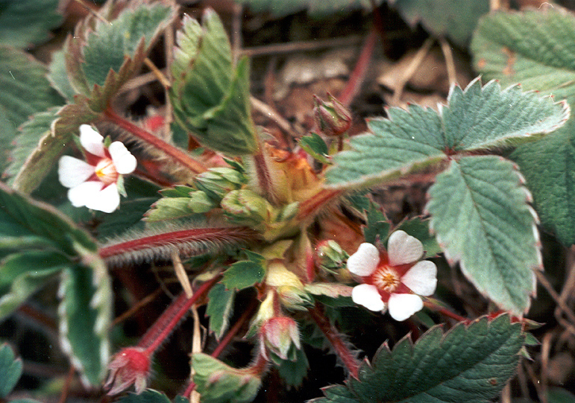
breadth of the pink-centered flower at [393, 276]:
1.3 centimeters
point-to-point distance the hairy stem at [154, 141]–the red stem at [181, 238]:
2.0 centimeters
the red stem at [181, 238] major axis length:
2.2 centimeters
